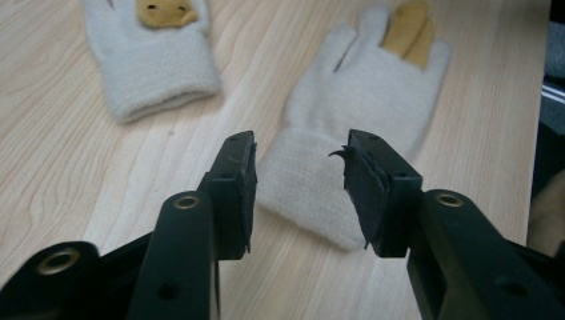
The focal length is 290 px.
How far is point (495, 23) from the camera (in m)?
0.248
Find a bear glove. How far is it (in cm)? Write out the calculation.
Pixel: (156, 62)
Edges: (99, 62), (206, 42)
Size in pixels = √((206 - 99)² + (62 - 42)²) = 109 px
Actual size ≈ 7.6 cm
Distance = focal length × actual size / size in pixels = 290 × 7.6 / 109 = 20.2 cm
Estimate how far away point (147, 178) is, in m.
0.181
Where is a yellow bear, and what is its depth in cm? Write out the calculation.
Pixel: (161, 14)
Edges: (137, 14), (196, 14)
Size in pixels = 196 - 137 = 59 px
Actual size ≈ 4.0 cm
Distance = focal length × actual size / size in pixels = 290 × 4.0 / 59 = 19.7 cm
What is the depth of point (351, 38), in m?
0.218
